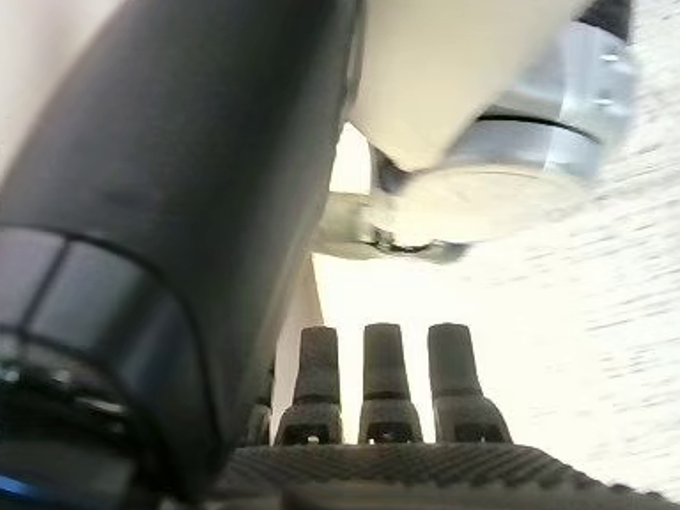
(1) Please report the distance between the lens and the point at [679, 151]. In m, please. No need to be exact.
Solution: about 0.53 meters
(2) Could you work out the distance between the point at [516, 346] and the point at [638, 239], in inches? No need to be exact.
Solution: about 6 inches
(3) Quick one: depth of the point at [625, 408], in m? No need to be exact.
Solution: about 0.52 meters
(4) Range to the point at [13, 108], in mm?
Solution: about 328 millimeters
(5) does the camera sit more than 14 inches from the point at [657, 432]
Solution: yes
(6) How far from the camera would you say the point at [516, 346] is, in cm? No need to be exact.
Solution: about 54 centimeters
